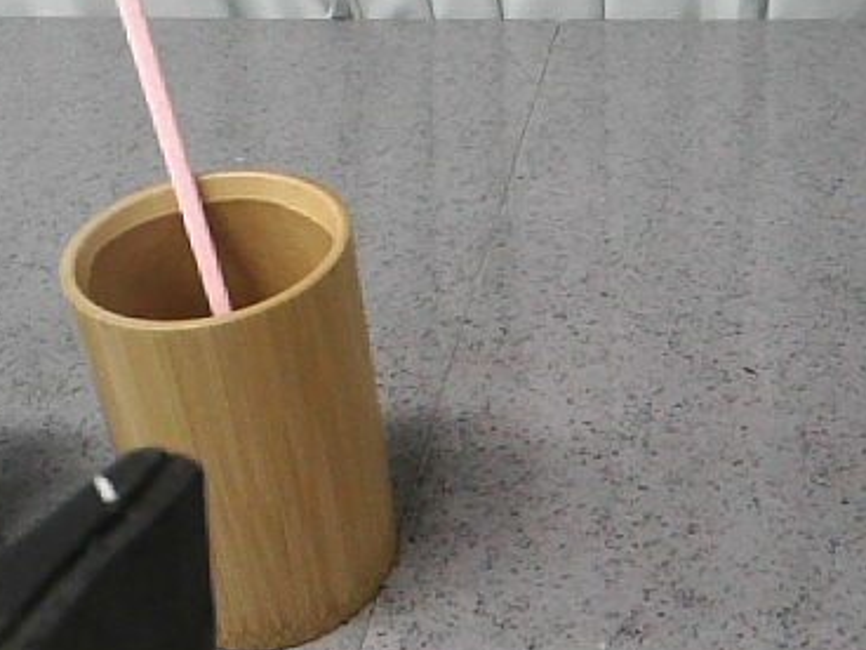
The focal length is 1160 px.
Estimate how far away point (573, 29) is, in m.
0.78
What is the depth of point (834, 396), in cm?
45.5
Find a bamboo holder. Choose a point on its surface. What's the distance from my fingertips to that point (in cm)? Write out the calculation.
Where the fingertips would meet: pixel (551, 524), depth ≈ 11.7 cm
Bamboo holder: pixel (260, 392), depth ≈ 31.7 cm
Ahead = object depth - fingertip depth = 31.7 - 11.7 = 20.0 cm
Right of the fingertips ≈ -7.4 cm
Down from the fingertips ≈ 1.9 cm
Total distance = √(ahead² + right² + down²) = √(20.0² + (-7.4)² + 1.9²) = 21.4 cm
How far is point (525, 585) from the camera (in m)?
0.39
